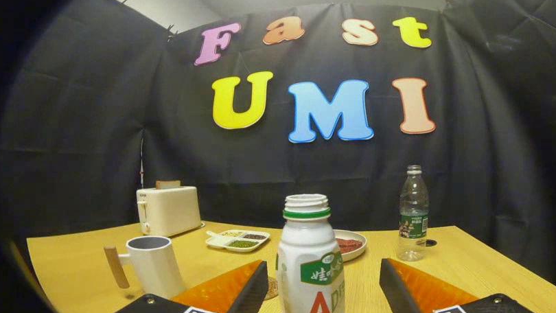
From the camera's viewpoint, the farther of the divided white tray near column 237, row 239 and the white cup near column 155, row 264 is the divided white tray.
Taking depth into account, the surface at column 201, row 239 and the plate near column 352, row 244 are 43.9 cm apart.
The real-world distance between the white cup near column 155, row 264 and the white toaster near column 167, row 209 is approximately 44.3 cm.
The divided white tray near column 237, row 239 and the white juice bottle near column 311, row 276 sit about 45.6 cm from each other.
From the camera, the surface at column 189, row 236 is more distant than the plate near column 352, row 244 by 19.7 cm.
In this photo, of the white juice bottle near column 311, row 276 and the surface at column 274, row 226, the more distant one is the surface at column 274, row 226.
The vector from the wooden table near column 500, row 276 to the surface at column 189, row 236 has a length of 80.6 cm.
